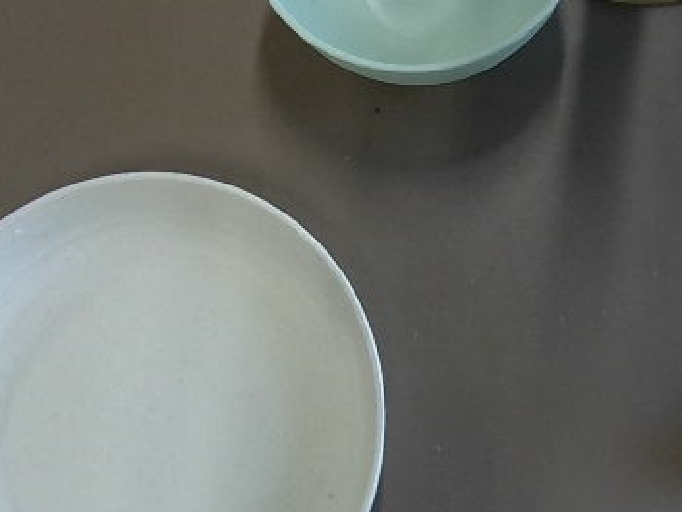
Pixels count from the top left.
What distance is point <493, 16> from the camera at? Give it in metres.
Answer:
0.375 meters.
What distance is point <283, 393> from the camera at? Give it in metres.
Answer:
0.373 meters.
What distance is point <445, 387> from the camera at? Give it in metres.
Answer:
0.363 meters.
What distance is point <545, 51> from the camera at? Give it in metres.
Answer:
0.385 meters.
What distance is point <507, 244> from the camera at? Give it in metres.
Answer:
0.370 meters.
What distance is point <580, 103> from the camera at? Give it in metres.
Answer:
0.377 meters.
